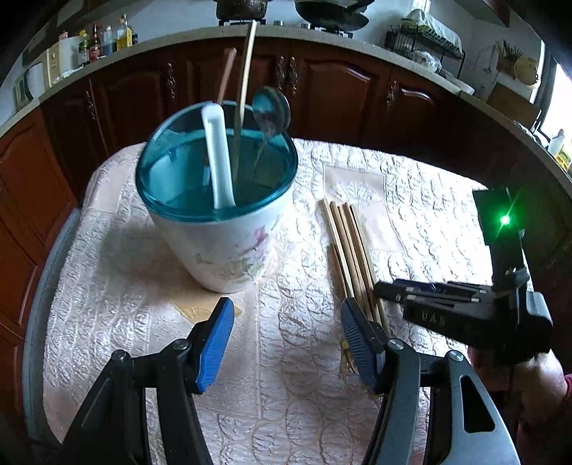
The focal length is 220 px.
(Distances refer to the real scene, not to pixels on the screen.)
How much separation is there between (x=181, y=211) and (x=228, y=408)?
15.4 cm

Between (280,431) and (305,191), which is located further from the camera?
(305,191)

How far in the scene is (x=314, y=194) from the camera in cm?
30.0

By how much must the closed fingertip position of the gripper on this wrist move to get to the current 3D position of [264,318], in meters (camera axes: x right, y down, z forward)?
(-0.020, 0.033, 0.065)

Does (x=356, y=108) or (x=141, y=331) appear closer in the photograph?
(x=141, y=331)

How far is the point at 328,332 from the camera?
0.192 meters

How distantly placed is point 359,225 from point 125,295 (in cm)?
29.4

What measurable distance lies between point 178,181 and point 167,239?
61 mm

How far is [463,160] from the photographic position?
0.696 metres

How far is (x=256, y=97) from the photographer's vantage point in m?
0.140

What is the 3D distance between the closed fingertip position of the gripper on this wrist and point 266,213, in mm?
56

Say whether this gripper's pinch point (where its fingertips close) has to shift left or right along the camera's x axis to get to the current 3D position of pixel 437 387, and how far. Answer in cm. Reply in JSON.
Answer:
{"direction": "right", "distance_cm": 6.0}

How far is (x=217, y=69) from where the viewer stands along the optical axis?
0.558m

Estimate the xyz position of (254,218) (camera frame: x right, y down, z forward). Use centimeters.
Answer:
(-1.8, -1.6, 12.8)

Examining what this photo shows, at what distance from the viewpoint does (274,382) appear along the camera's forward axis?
15.8 centimetres

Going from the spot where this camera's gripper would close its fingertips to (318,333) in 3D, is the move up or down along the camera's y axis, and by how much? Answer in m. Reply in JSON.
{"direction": "down", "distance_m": 0.046}

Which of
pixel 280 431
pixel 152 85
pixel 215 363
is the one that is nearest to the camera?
pixel 215 363

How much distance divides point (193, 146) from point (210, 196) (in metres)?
0.064

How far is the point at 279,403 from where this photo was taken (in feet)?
0.483

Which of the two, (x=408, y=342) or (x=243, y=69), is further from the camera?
(x=408, y=342)

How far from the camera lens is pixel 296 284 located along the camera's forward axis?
8.64 inches

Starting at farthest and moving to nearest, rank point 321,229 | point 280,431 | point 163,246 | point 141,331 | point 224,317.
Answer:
point 321,229 → point 163,246 → point 141,331 → point 280,431 → point 224,317

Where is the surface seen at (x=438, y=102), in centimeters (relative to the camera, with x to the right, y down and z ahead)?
(70.3, -65.6, 66.0)

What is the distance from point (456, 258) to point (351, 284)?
0.207m

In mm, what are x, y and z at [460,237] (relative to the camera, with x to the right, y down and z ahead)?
(312, -15, 299)

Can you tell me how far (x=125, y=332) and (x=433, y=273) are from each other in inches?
14.46

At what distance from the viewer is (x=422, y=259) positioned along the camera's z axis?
0.855 feet
